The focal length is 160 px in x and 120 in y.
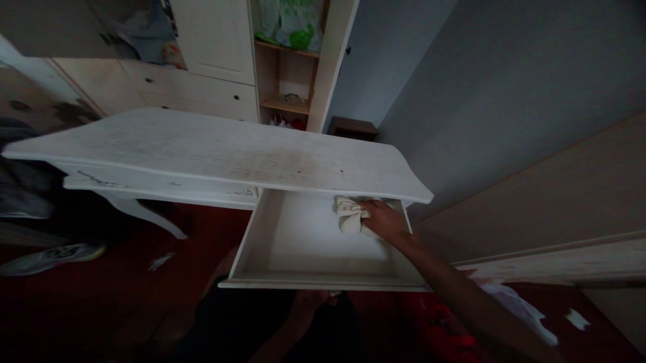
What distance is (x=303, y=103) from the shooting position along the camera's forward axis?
139.5 centimetres

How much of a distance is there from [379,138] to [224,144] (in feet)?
5.464

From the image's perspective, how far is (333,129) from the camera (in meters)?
1.684

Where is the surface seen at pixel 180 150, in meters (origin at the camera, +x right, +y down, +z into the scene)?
(-0.360, -0.110, 0.404)

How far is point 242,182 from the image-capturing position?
37.8 centimetres

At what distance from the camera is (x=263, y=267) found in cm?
36.2

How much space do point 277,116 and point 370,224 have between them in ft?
5.509

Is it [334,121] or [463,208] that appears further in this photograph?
[334,121]

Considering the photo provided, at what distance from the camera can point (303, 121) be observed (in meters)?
1.766

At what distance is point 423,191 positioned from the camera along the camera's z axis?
45.3cm

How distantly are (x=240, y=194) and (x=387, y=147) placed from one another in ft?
1.918

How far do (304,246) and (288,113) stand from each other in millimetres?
1850

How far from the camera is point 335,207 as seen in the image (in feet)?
1.568

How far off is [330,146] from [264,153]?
23.9 centimetres

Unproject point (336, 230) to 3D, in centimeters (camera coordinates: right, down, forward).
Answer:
(4.5, 17.7, 43.7)

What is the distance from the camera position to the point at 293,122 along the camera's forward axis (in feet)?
5.523

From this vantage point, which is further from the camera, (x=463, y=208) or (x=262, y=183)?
(x=463, y=208)

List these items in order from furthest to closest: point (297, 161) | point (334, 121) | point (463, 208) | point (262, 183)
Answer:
point (334, 121) > point (463, 208) > point (297, 161) > point (262, 183)

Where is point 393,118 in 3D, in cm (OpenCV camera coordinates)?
(69.6, -81.2, 149.8)

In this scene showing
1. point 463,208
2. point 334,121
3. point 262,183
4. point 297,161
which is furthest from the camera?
point 334,121

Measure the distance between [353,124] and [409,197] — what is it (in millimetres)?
1528

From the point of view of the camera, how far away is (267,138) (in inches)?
21.39
